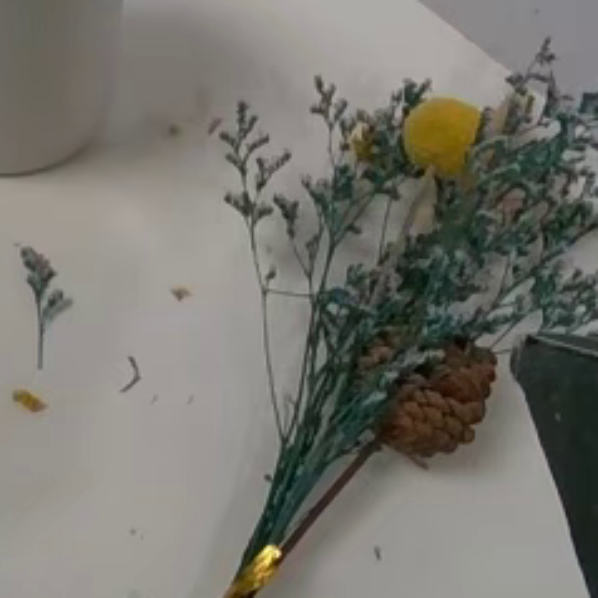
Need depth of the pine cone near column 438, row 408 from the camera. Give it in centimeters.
26.2
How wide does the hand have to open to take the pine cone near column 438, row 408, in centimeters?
2.3
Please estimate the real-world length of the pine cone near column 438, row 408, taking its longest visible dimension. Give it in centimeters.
3.2
